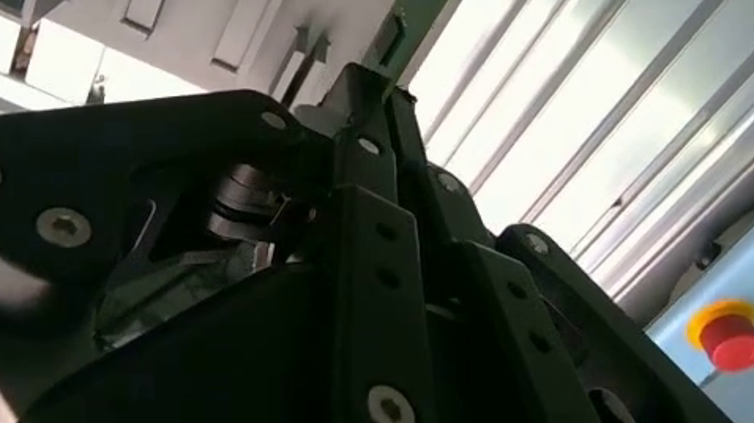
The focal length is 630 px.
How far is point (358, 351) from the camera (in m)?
0.068
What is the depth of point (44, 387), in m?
0.065
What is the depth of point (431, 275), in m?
0.108
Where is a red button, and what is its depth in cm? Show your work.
Location: (735, 348)
Opposite edges: (713, 363), (752, 324)
Size in pixels = √((752 − 713)² + (363 − 324)²) = 55 px
Physical size ≈ 2.8 cm
Depth = focal length × physical size / size in pixels = 630 × 2.8 / 55 = 32.1 cm
